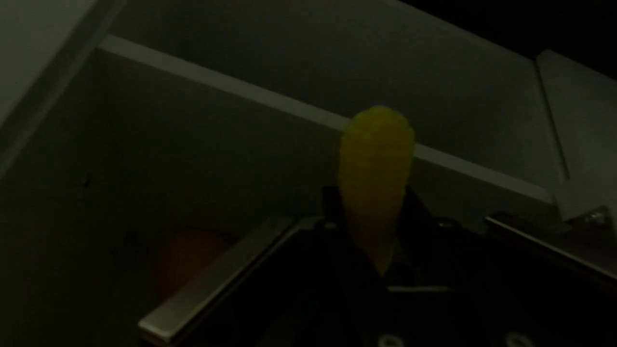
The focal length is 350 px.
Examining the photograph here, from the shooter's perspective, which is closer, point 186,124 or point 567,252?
point 567,252

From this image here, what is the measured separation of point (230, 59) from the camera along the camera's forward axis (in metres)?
0.26

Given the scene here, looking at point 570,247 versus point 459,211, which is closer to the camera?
point 570,247

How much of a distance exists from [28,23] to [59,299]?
149 mm

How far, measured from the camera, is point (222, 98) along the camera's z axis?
15.5 cm

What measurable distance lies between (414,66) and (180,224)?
214 millimetres

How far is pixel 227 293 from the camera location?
0.303 feet

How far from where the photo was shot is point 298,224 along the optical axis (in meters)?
0.13

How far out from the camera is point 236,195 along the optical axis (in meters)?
0.23

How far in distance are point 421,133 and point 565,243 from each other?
0.610 feet

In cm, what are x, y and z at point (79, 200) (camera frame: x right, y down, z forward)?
(-11.5, 1.3, 17.8)

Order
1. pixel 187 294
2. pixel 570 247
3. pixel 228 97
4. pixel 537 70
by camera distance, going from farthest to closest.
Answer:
pixel 537 70, pixel 228 97, pixel 570 247, pixel 187 294

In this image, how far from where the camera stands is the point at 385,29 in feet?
0.74

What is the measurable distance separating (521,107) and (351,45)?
12.1 centimetres

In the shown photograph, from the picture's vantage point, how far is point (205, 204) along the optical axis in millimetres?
246

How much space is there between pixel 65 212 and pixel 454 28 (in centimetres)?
24.2

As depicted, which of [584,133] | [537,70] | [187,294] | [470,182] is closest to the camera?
[187,294]

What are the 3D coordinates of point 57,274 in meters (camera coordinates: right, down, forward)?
(-0.131, 0.052, 0.184)

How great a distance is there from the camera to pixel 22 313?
16.0 centimetres

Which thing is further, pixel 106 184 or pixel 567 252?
pixel 106 184

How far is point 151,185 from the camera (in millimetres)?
233

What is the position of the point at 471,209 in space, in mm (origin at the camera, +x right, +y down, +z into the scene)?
(91, 20, 197)

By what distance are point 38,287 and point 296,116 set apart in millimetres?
146
